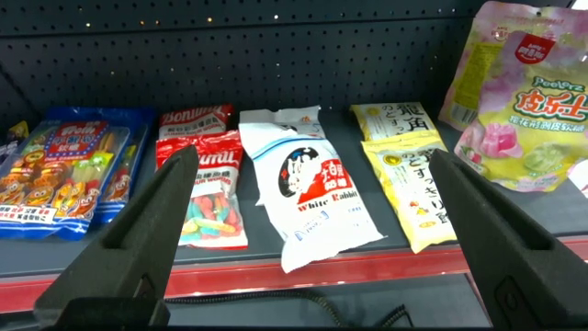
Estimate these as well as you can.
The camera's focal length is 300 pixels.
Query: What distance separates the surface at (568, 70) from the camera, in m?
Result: Roughly 0.353 m
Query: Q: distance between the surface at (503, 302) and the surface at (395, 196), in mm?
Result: Roughly 331 mm
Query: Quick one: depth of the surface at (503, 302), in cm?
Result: Roughly 8.1 cm
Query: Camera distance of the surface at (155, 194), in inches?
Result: Roughly 3.8 in
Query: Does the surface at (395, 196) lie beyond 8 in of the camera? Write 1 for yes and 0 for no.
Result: 1
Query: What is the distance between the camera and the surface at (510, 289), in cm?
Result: Roughly 7.8 cm
